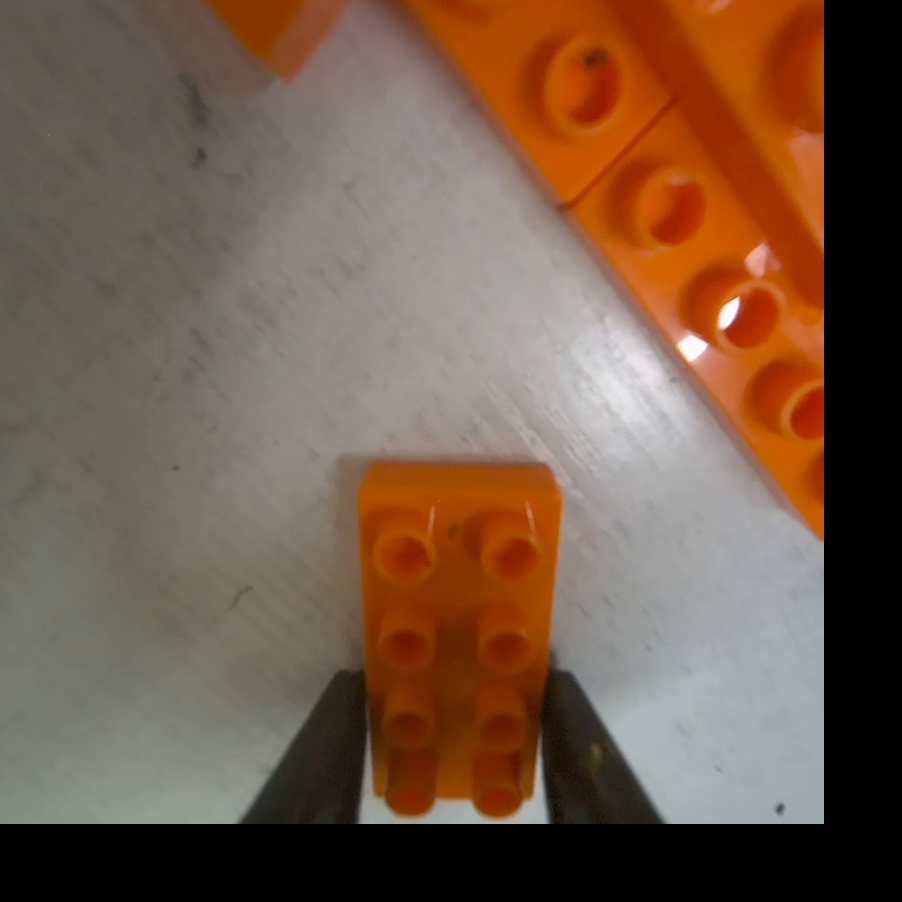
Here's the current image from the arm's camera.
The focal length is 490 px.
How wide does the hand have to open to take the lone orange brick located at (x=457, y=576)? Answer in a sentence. I'd put it at 0.031 m.
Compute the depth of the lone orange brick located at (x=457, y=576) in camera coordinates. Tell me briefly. Somewhere near 0.078 m.
